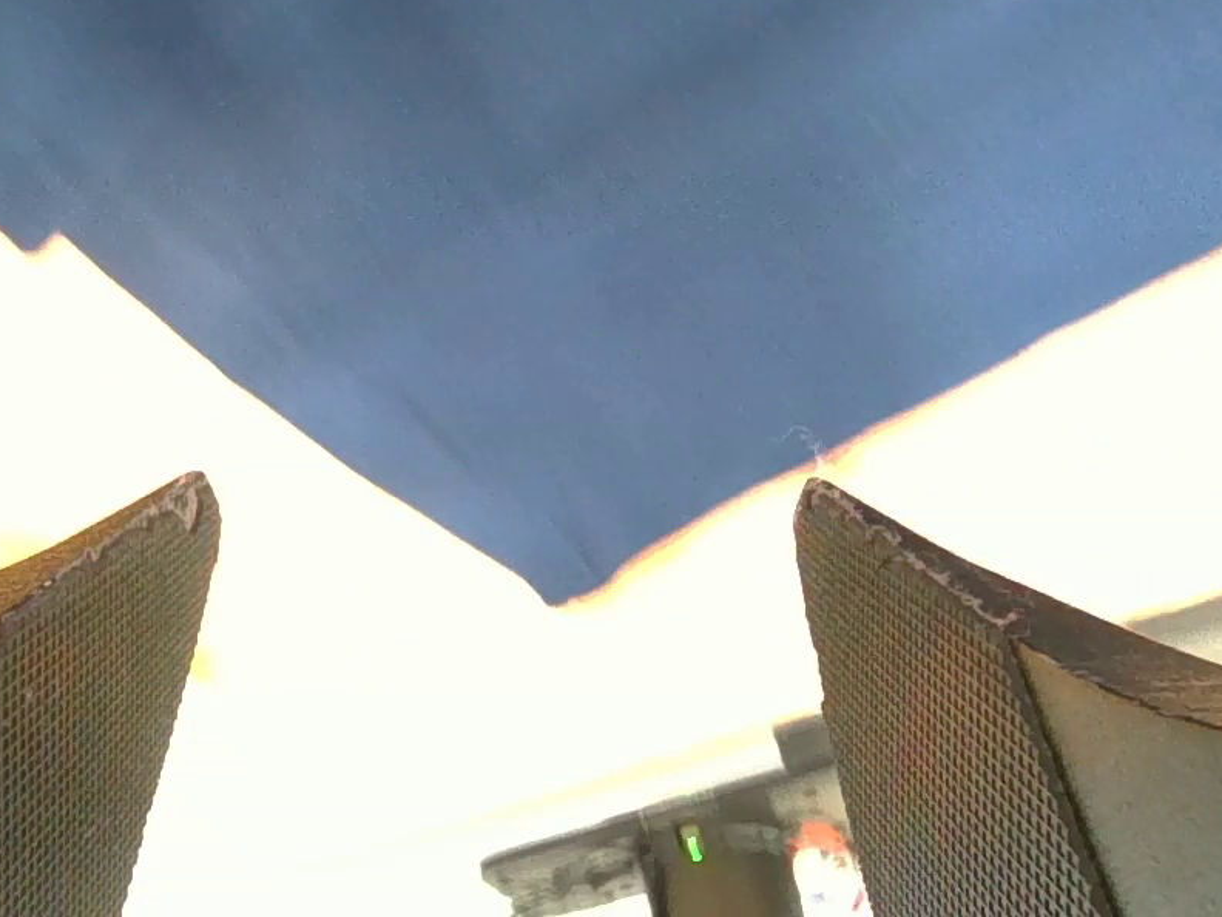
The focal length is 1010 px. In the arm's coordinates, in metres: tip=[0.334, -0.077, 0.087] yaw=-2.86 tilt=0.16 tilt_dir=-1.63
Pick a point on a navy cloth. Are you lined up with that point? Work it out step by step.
Navy cloth: pixel (607, 127)
Going straight down, the gripper lands at: (486, 200)
Offset right in the picture ≈ 0.024 m
Offset up in the picture ≈ 0.016 m
Picture right, in the arm's axes = (cos(yaw), sin(yaw)) = (cos(-2.86), sin(-2.86)) = (-0.961, -0.278)
Picture up, in the arm's axes = (-sin(yaw), cos(yaw)) = (0.278, -0.961)
Move = offset right · picture right + offset up · picture up = 0.024 · (-0.961, -0.278) + 0.016 · (0.278, -0.961) = (-0.019, -0.022) m
Goal = tip + move = (0.334, -0.077) + (-0.019, -0.022) = (0.315, -0.099) m
Distance to move = √((-0.019)² + (-0.022)²) = 0.029 m
Lined up (within 0.02 m)? 0.029 ≥ 0.02, so no
